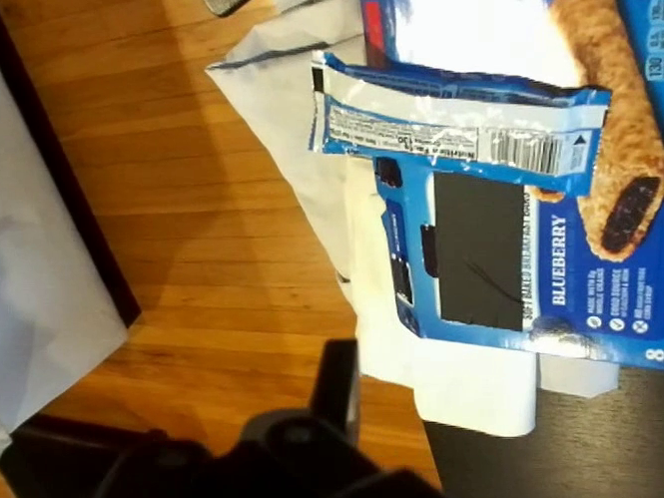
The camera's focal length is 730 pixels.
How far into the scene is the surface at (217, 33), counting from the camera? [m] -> 1.40 m
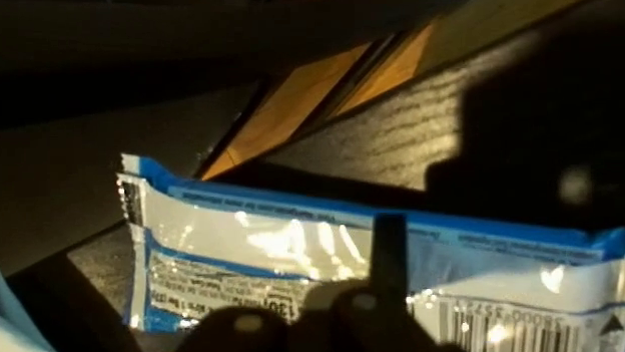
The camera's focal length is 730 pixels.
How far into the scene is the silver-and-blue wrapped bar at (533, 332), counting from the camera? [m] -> 0.17 m
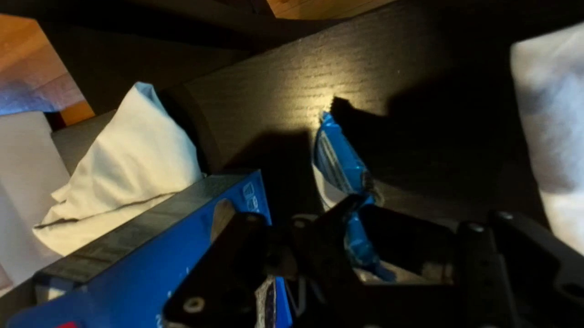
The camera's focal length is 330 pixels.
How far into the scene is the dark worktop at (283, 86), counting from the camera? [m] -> 0.23 m
